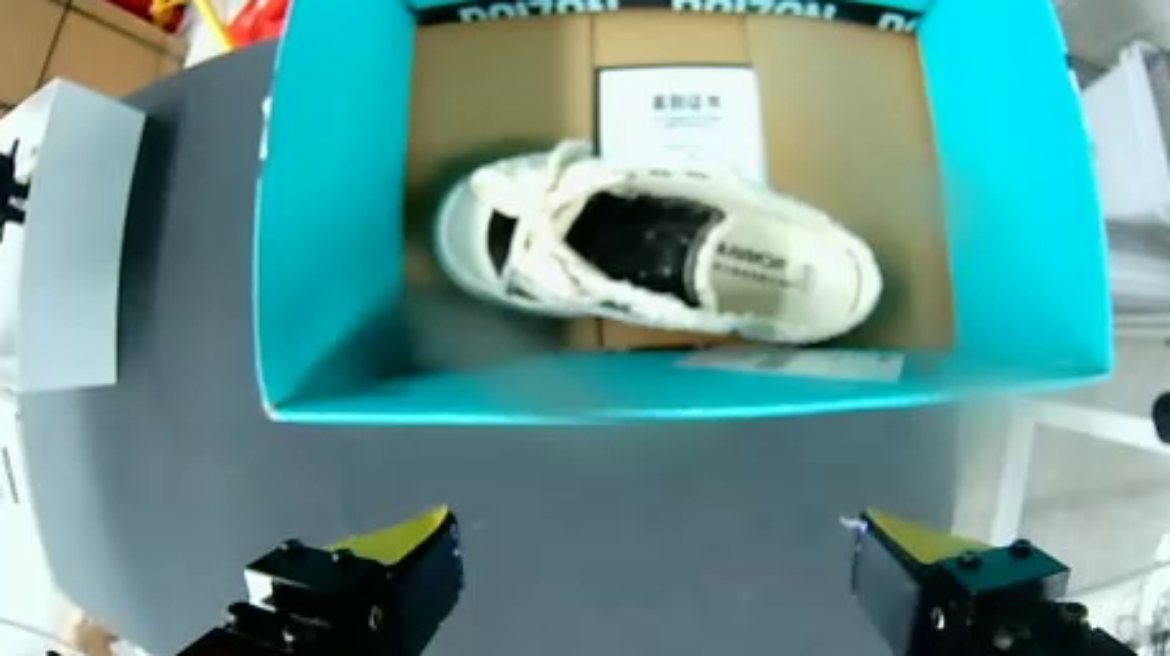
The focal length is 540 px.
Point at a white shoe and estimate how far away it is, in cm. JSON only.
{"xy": [563, 232], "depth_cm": 26.7}
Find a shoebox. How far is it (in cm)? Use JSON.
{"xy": [448, 47], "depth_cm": 33.5}
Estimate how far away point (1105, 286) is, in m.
0.19
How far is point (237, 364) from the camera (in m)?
0.35
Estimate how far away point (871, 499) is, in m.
0.35
